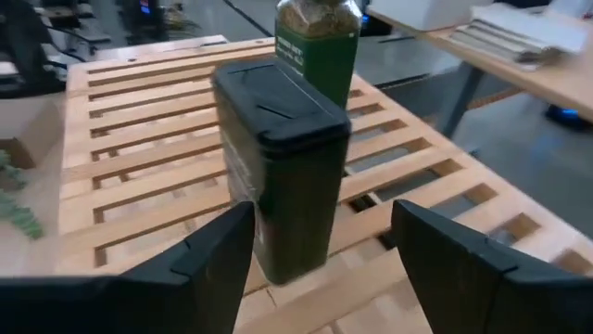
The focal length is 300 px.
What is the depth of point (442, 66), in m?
2.308
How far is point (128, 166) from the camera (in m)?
0.188
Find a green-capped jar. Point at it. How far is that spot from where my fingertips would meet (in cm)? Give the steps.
Where the fingertips would meet: at (325, 218), depth ≈ 10.9 cm
Green-capped jar: at (318, 23), depth ≈ 17.2 cm
Forward = object depth - fingertip depth = 17.2 - 10.9 = 6.3 cm
Right of the fingertips ≈ 0.2 cm
Down from the fingertips ≈ -10.1 cm
Total distance = sqrt(forward^2 + right^2 + down^2) = sqrt(6.3^2 + 0.2^2 + (-10.1)^2) = 11.9 cm
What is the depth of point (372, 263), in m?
0.148
